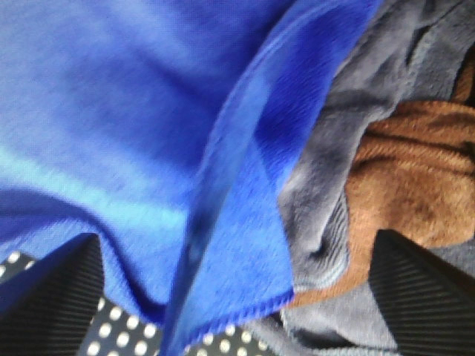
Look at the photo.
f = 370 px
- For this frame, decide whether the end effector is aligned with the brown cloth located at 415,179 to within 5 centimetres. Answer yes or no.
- no
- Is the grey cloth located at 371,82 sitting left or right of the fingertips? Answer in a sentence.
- From the hand's current position, the grey cloth located at 371,82 is to the right.
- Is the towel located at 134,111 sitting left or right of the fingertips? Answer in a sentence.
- The towel located at 134,111 is positioned to the gripper's left.
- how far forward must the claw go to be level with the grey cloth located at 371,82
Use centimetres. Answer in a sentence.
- Along where the gripper points, the separation between its tips and the grey cloth located at 371,82 is 5.2 centimetres.
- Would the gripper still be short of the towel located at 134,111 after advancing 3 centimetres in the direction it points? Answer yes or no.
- yes
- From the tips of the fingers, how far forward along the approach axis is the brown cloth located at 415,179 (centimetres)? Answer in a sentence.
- Along the tool axis, the brown cloth located at 415,179 sits beyond the tool tip by 3.8 centimetres.
